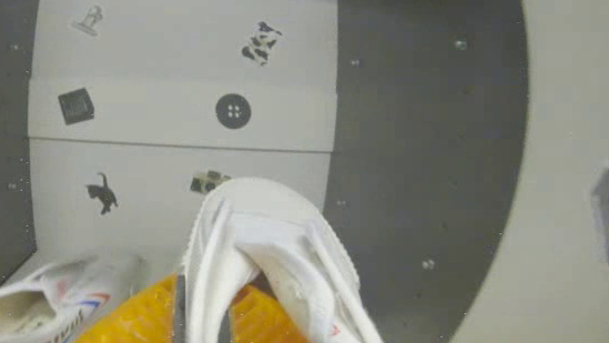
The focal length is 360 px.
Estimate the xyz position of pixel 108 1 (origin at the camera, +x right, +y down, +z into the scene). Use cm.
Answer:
(-23.1, -24.3, 34.5)

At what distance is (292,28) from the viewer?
0.425 meters

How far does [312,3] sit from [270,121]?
0.622ft

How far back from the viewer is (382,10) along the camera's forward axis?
0.332 metres

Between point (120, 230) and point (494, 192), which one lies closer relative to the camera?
point (494, 192)

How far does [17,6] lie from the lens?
0.852 feet

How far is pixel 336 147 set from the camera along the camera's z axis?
0.463 m

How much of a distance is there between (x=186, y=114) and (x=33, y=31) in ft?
0.791

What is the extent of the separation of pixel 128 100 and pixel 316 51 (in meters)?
0.251

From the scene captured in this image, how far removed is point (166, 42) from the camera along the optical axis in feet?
1.256

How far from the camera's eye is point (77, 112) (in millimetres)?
366

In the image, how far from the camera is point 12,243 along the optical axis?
12.42 inches

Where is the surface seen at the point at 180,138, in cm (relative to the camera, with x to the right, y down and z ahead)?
(-15.0, -4.6, 41.4)

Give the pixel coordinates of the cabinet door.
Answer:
[581,97]

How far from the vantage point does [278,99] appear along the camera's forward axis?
440 mm

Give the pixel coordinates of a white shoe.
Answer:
(282, 263)

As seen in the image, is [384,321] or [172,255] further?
[172,255]

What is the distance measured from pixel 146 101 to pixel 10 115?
170 mm
